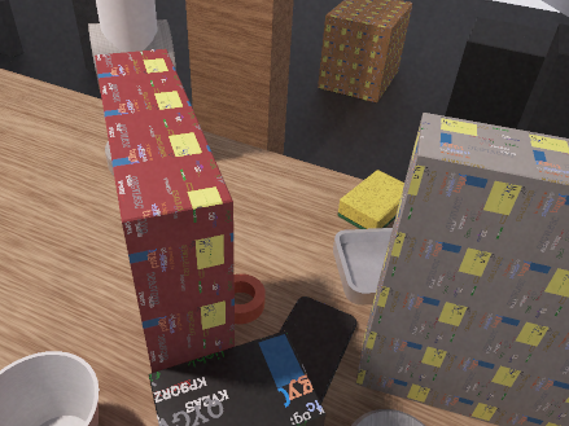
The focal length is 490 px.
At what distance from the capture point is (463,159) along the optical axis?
0.30 meters

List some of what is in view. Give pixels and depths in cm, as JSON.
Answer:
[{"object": "sponge", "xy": [372, 202], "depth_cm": 64.5}, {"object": "box", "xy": [169, 209], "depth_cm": 23.2}, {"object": "cup", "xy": [36, 422], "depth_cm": 43.2}]

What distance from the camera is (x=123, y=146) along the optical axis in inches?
10.56

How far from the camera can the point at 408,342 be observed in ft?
1.39

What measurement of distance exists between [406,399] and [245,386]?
0.781ft

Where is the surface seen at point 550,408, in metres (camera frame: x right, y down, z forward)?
(0.226, 0.166, 0.426)

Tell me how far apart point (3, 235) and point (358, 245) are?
441 millimetres

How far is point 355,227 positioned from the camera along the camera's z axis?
653mm

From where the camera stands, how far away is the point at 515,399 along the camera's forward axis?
0.43 metres

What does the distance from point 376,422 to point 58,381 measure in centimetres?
26.9

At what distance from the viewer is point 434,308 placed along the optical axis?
1.273ft

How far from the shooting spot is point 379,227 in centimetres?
63.3

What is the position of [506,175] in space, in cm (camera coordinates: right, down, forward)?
(13.6, -2.3, 29.8)

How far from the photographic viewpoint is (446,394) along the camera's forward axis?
17.86 inches

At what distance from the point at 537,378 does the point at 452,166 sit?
218mm
